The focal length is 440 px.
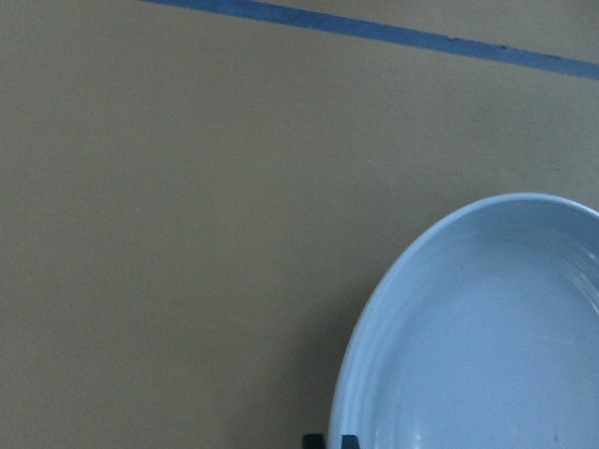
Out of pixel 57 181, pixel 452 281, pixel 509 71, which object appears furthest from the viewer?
pixel 509 71

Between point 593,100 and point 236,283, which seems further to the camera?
point 593,100

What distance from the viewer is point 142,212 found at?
0.578 feet

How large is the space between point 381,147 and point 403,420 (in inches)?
4.71

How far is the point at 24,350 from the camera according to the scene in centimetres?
16.0

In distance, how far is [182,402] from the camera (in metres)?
0.169

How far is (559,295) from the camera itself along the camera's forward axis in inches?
8.28

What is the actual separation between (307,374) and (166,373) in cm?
5.6

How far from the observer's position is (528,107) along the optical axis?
22.7 cm

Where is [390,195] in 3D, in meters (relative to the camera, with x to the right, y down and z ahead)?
(0.042, -0.014, 0.202)

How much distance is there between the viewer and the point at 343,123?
20.2 cm

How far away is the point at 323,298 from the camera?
7.36 inches

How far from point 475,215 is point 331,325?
0.253 ft

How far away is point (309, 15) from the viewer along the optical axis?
207 millimetres

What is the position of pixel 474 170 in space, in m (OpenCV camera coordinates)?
(0.085, -0.028, 0.214)

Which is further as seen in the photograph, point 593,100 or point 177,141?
point 593,100

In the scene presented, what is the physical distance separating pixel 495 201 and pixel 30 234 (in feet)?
0.615

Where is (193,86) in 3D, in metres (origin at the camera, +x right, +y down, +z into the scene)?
(-0.046, -0.061, 0.188)

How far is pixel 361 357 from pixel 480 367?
6.0 cm

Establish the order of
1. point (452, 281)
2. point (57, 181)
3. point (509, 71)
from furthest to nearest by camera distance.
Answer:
1. point (509, 71)
2. point (452, 281)
3. point (57, 181)

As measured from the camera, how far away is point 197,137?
0.609 feet

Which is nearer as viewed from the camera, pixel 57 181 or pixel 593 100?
pixel 57 181
